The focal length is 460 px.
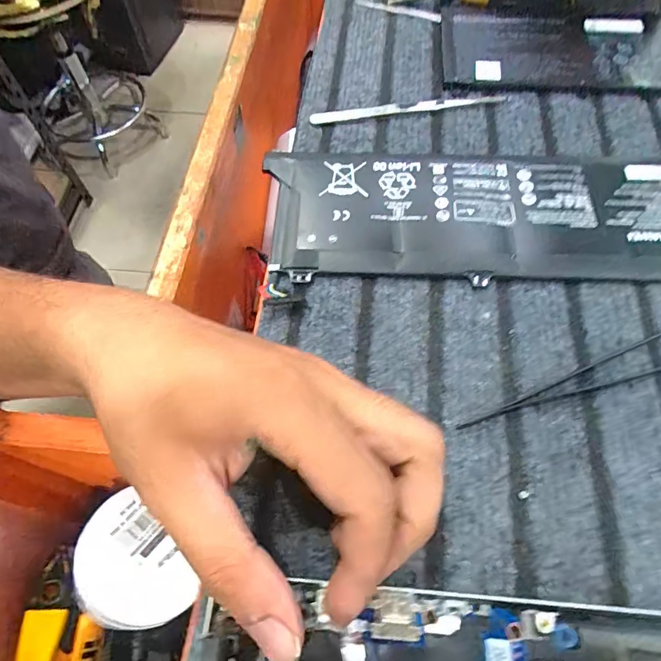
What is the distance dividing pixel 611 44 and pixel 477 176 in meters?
0.170

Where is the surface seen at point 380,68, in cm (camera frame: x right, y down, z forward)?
(3.6, -19.3, 33.8)

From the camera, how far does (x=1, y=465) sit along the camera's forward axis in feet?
0.888

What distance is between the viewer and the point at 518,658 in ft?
0.523

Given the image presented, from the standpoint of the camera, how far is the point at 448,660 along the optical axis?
16.0cm

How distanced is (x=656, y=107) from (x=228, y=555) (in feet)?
1.209

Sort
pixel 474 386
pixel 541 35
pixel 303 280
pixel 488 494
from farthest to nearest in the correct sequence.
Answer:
1. pixel 541 35
2. pixel 303 280
3. pixel 474 386
4. pixel 488 494

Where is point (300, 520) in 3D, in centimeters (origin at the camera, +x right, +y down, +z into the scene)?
(-1.3, 8.0, 19.3)

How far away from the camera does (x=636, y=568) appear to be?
0.183 metres

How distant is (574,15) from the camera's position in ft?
1.123

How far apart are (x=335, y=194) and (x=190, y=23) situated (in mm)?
1916

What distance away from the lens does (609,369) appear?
0.722ft

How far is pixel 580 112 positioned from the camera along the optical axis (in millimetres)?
305

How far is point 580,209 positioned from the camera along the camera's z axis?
0.851ft

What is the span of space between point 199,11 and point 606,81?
1870 millimetres

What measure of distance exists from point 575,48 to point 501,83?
0.226 feet

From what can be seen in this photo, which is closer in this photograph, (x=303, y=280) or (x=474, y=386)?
(x=474, y=386)

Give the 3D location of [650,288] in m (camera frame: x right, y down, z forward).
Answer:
(0.168, -0.022, 0.241)

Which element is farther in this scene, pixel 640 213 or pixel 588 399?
pixel 640 213

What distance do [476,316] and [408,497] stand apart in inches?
4.35

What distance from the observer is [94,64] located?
1620 mm

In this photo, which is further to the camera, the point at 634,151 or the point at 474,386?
the point at 634,151

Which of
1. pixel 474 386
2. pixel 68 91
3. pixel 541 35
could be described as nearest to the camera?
pixel 474 386
